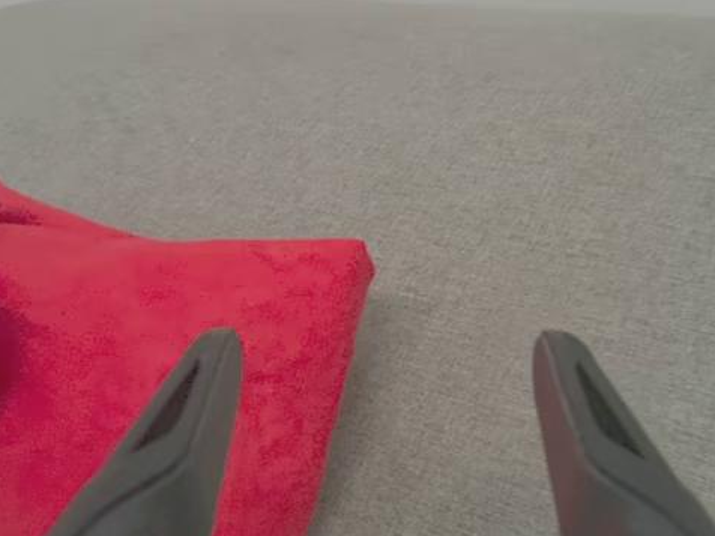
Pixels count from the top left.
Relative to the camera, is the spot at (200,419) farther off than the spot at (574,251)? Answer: no
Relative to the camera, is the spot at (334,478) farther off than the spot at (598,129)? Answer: no
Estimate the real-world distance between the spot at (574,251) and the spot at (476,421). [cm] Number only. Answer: 7.3
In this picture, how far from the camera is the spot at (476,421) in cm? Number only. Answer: 22.2
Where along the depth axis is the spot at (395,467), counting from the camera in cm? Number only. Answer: 21.9
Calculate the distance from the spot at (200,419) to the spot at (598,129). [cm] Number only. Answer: 25.1
